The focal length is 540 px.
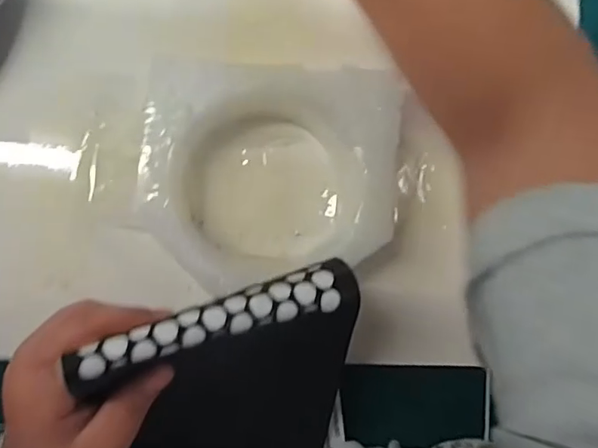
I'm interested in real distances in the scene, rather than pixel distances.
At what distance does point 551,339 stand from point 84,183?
257 mm

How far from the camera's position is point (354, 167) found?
1.060ft

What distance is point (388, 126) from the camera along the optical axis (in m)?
0.326

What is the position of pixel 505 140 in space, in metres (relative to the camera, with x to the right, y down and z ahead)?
(0.103, -0.043, 0.288)

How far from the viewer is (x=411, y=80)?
30.4 cm

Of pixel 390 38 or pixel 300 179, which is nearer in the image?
pixel 390 38

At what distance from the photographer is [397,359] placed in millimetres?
346

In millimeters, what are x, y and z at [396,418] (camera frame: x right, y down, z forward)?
(62, 127, 371)

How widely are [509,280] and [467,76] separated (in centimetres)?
11.1

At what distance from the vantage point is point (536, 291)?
0.232 m

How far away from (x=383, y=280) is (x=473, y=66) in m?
0.139

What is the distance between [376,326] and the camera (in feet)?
1.155

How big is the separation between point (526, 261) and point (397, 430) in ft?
0.591

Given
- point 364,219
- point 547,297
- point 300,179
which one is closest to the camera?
point 547,297

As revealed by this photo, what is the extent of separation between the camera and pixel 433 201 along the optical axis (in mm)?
348

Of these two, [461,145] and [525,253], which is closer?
[525,253]

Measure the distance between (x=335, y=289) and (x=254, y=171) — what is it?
0.117 meters

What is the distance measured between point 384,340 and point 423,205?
8.8 centimetres

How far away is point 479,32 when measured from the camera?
28.2 centimetres

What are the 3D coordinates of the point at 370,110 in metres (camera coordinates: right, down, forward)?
(0.041, -0.068, 0.326)

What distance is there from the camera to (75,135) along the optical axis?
1.056 ft

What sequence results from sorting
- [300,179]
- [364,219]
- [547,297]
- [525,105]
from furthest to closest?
[300,179] → [364,219] → [525,105] → [547,297]
